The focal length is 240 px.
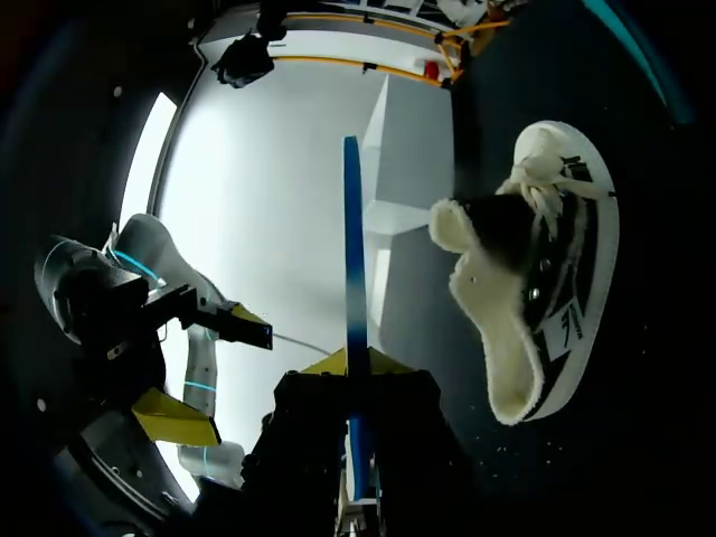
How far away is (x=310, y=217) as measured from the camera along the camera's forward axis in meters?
1.56

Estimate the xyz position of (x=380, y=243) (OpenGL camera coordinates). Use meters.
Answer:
(0.158, 0.150, -1.633)

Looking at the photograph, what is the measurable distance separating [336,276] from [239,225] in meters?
0.78

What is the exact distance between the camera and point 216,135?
4.644 feet

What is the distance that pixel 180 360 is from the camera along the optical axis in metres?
1.49

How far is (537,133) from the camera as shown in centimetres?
11.9

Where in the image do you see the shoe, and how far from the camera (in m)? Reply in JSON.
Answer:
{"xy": [548, 280], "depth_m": 0.105}

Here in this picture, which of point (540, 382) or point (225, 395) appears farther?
point (225, 395)

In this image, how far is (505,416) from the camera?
13.6 cm

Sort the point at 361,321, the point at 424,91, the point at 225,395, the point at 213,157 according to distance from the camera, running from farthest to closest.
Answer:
the point at 225,395, the point at 213,157, the point at 424,91, the point at 361,321

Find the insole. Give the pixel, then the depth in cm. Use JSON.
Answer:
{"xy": [351, 223], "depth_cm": 10.4}

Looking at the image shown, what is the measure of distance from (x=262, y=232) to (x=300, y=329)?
73.4 cm

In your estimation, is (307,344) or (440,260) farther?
(307,344)

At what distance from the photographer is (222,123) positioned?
1.41 meters

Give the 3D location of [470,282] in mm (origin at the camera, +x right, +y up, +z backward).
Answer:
(86, -14, -167)

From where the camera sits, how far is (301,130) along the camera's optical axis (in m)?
1.50

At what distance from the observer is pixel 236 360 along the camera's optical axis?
5.100 feet

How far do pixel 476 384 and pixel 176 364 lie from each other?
227.1cm

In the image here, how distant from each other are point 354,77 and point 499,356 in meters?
2.13
